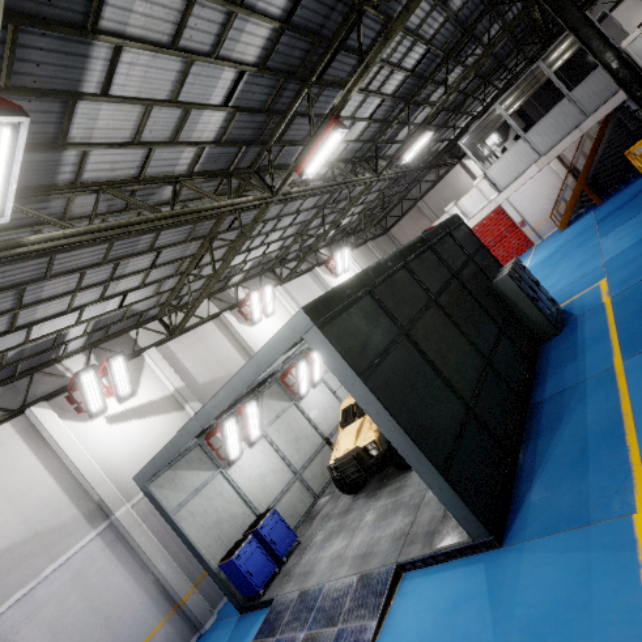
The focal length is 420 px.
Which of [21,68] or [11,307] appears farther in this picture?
[11,307]

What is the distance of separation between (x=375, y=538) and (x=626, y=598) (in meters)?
5.10

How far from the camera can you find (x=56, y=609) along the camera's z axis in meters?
10.0

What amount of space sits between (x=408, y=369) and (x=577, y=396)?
3613mm

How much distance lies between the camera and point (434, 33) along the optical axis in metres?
13.2

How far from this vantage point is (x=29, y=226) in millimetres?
7886

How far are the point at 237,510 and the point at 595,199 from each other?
85.7 ft

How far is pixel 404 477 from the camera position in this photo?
33.1 feet

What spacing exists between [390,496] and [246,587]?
170 inches

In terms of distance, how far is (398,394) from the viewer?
660 centimetres

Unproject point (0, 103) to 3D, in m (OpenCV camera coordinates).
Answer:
(-3.22, -2.18, 4.29)

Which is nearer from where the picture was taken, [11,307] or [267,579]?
[11,307]

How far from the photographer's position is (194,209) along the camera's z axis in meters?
9.49

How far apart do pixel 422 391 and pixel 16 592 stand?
10.7 m

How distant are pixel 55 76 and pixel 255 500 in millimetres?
11064

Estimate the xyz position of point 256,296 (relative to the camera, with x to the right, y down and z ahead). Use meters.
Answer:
(-2.92, -1.11, 19.20)

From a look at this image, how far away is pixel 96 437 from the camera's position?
1276 cm

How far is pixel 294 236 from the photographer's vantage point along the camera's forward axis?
20.7m

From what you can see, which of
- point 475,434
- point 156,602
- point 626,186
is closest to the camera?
point 475,434

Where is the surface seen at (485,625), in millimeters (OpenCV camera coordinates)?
(2009, 3715, 4986)

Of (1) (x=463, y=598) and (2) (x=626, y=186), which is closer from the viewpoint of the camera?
(1) (x=463, y=598)

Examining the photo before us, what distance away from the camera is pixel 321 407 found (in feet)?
53.2

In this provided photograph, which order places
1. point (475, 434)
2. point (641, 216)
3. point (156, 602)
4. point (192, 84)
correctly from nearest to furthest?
point (475, 434), point (192, 84), point (156, 602), point (641, 216)
